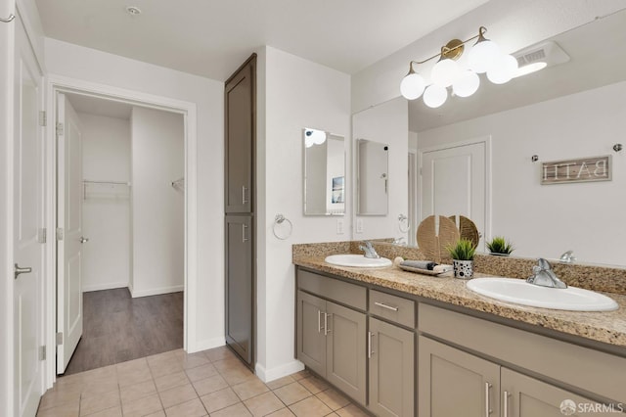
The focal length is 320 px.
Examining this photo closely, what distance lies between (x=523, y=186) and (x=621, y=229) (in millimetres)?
436

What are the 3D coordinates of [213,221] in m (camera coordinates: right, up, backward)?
(-0.89, -0.12, -2.86)

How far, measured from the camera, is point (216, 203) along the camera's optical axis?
288cm

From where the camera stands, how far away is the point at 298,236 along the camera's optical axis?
2424 mm

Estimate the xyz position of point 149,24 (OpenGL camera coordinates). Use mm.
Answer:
(-1035, 1159, -2025)

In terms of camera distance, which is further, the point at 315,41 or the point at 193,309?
the point at 193,309

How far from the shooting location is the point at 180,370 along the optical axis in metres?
2.44

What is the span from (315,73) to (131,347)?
2.83 metres

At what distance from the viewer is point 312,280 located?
7.34 feet

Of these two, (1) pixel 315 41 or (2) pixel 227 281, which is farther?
(2) pixel 227 281

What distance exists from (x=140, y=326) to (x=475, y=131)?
3.53 m

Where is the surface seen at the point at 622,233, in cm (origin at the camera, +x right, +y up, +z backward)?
(130, -10, -134)

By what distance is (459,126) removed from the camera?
1.96 m

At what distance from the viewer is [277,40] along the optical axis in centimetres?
220

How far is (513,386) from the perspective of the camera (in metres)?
1.15

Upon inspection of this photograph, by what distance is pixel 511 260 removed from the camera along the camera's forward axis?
1691 millimetres

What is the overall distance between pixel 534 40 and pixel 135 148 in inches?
179

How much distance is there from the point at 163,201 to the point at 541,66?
15.1ft

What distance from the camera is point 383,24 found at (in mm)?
1999

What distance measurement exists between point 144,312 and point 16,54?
10.2 feet

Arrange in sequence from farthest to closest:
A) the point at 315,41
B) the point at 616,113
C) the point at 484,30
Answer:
the point at 315,41 > the point at 484,30 > the point at 616,113

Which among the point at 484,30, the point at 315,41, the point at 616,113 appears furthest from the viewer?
the point at 315,41

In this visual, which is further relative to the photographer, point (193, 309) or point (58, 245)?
point (193, 309)
